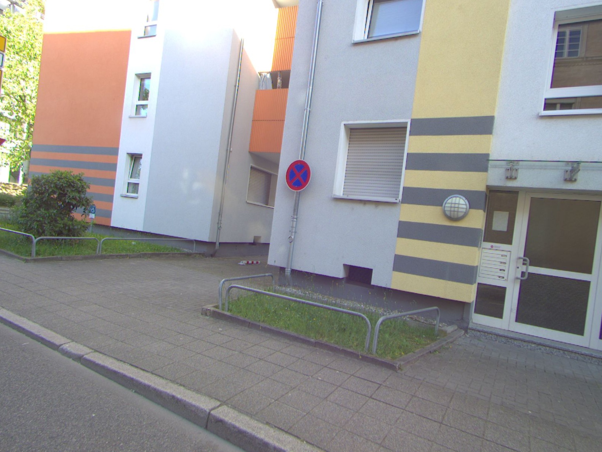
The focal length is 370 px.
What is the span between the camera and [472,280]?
18.6 feet

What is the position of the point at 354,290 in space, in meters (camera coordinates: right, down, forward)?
(0.98, 1.14, 6.79)

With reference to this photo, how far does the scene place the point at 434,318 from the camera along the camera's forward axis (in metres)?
6.07

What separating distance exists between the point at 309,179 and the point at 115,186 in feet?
31.9

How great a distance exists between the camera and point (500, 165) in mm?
5649

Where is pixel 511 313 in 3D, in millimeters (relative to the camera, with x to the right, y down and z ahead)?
(3306, 1314, 5789)

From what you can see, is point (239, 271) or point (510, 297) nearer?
point (510, 297)

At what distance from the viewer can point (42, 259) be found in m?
8.08

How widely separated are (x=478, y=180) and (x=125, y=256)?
8453mm

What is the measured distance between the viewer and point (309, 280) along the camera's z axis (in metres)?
7.23

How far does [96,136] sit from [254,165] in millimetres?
6255

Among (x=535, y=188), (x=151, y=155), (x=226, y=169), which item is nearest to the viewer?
(x=535, y=188)

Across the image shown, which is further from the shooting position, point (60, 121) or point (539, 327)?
point (60, 121)

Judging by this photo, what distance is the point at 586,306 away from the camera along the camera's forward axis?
5296 millimetres

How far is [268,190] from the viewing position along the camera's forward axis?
1545 centimetres

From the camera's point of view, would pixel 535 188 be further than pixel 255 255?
No

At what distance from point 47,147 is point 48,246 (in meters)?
9.05

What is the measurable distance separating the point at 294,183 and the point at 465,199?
10.0ft

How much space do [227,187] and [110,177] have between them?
4.88 metres

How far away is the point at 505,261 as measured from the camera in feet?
19.3

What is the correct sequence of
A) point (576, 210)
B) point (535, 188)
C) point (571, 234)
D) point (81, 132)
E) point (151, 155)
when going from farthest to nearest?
1. point (81, 132)
2. point (151, 155)
3. point (571, 234)
4. point (576, 210)
5. point (535, 188)

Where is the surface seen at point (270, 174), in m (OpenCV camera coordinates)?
(-1.26, -2.04, 15.29)

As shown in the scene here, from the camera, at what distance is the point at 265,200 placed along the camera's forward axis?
50.1 ft
